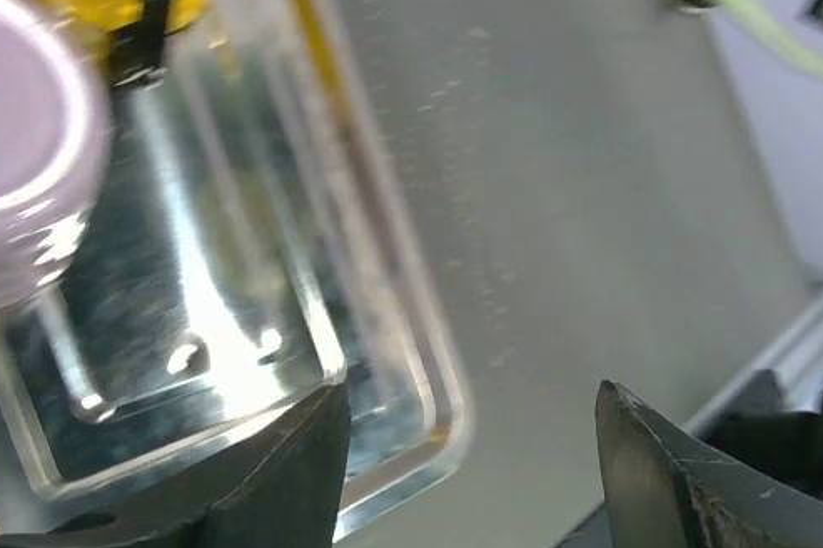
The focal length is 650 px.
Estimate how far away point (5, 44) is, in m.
0.181
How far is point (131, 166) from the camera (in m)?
0.279
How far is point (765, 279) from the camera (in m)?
0.608
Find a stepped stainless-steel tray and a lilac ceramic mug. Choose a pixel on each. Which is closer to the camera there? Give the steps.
Stepped stainless-steel tray: at (244, 278), depth ≈ 30.0 cm
Lilac ceramic mug: at (17, 127), depth ≈ 17.9 cm
Comparison: 17.9 < 30.0
Answer: lilac ceramic mug
